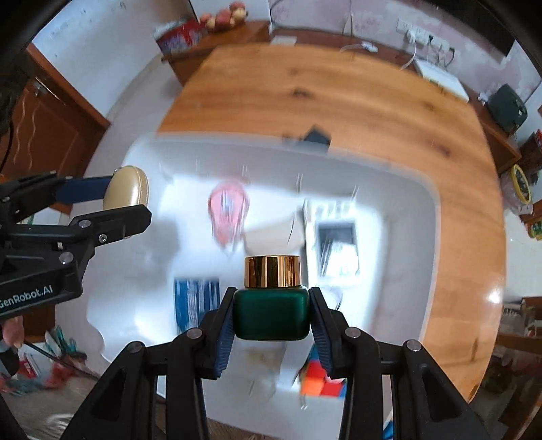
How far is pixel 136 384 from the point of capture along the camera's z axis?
0.041 m

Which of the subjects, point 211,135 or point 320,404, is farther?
point 211,135

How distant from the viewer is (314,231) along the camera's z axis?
201mm

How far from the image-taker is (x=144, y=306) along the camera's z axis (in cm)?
22.6

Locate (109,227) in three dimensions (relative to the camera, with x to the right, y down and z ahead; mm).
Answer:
(-92, -6, 90)

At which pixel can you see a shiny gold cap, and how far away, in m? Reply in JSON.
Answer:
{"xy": [273, 271], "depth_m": 0.095}

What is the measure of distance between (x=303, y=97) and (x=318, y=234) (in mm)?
227

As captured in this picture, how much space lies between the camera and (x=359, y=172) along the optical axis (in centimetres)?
16.7

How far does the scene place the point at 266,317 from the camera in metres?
0.088

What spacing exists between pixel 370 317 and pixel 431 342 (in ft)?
0.347

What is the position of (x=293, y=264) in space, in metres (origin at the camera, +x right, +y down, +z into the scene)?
(0.009, 0.012, 0.100)

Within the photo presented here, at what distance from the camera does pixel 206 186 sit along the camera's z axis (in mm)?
247

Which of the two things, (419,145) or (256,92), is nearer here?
(419,145)

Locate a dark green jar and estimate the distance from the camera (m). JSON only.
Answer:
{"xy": [271, 313], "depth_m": 0.088}

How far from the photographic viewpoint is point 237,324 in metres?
0.091

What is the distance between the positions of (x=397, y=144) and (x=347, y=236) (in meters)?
0.177

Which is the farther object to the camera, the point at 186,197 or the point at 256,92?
the point at 256,92

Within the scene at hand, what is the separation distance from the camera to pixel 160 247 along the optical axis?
0.239 metres

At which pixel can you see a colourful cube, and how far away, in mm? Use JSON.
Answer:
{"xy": [320, 376], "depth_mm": 146}

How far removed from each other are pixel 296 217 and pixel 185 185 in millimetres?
154
